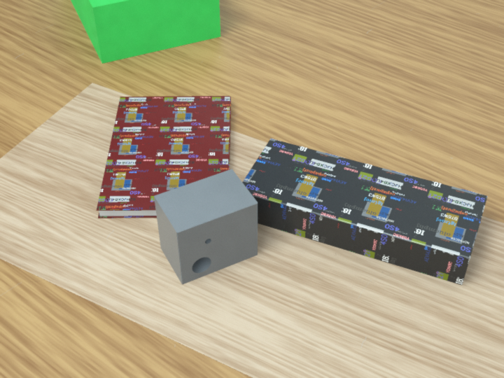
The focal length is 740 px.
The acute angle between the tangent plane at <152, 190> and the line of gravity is 90°.
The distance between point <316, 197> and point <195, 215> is 11.5 centimeters.
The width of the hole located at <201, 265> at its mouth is 1.7 centimeters.
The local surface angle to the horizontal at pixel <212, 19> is 90°.
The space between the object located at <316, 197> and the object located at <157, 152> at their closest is 0.8 centimeters.
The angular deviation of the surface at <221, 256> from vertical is 0°.
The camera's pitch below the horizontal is 43°.
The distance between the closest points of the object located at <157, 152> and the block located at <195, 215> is 0.7 centimeters.
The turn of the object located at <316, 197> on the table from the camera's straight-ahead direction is 67°.
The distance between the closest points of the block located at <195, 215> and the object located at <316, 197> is 0.5 centimeters.
